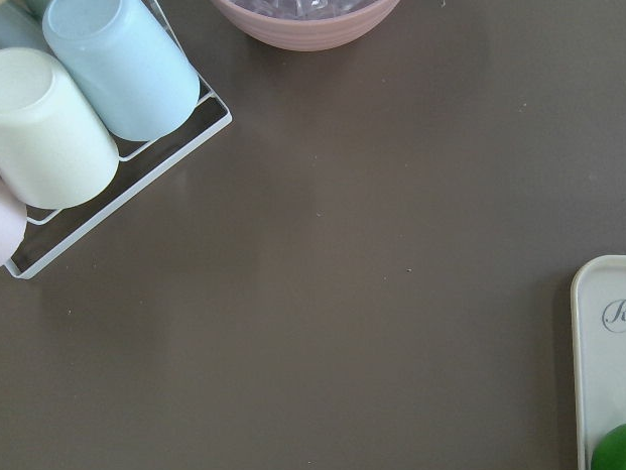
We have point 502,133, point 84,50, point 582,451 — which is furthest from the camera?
point 502,133

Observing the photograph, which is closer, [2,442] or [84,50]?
[84,50]

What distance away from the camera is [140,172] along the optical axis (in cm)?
41.4

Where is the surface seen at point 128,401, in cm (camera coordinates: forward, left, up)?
(38.1, 15.0, -13.5)

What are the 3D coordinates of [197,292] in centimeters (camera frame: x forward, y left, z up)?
(39.6, 9.8, -4.9)

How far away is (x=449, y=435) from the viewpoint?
372mm

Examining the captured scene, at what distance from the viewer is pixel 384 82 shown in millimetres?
429

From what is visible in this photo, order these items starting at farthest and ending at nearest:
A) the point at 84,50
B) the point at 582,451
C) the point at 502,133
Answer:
the point at 502,133 > the point at 582,451 > the point at 84,50

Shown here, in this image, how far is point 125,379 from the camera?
0.38 metres

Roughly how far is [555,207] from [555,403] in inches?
6.45

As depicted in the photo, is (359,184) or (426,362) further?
(359,184)

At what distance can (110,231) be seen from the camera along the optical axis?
16.05 inches

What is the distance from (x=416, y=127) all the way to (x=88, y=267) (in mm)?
312

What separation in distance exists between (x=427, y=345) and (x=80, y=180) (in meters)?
0.29

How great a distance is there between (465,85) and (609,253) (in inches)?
7.59

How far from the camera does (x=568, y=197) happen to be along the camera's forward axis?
0.41m

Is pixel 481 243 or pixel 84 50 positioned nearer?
pixel 84 50

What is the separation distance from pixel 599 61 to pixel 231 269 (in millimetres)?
386

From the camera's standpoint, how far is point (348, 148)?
0.42m

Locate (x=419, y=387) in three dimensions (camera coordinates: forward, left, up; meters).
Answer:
(0.379, -0.087, -0.124)

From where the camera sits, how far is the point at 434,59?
1.419ft

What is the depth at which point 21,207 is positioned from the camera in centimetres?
32.3

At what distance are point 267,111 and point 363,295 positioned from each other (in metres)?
0.18
